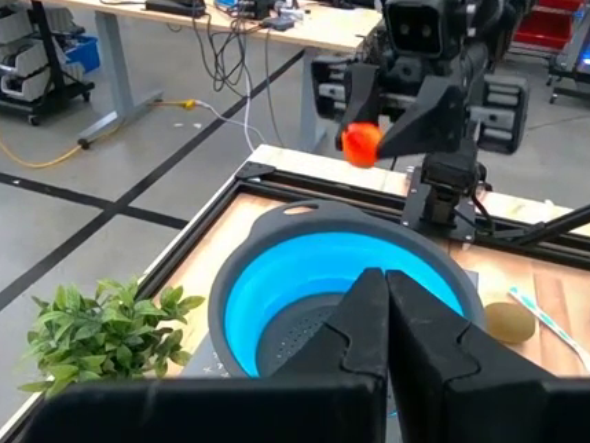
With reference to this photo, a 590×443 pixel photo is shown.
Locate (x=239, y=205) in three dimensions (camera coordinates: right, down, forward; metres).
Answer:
(-0.093, -0.028, 0.799)

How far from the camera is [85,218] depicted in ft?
7.152

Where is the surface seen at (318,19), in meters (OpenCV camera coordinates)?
(0.120, -0.985, 2.156)

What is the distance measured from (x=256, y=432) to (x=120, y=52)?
10.199 ft

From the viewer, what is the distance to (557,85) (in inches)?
137.13

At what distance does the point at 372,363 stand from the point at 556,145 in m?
3.334

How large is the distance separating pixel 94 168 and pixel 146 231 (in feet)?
2.136

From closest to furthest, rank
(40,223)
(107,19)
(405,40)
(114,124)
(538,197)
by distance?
(405,40) → (40,223) → (538,197) → (107,19) → (114,124)

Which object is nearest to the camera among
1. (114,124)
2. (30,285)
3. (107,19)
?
(30,285)

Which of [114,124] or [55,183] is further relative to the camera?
[114,124]

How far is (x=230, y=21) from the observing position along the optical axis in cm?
204.7

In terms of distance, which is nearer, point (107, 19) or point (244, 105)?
point (107, 19)

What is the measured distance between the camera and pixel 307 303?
40.8cm

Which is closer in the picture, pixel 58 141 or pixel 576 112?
pixel 58 141

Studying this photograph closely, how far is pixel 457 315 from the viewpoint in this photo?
0.077 meters

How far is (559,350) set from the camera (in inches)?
22.27

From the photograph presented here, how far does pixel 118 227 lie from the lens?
2130 mm

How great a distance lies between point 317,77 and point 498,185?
7.688 ft

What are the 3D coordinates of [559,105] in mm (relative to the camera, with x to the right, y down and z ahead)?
(2144, -946, 3368)

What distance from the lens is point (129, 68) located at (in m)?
3.602

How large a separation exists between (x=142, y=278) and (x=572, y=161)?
2890 mm

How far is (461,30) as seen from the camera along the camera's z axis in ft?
1.062
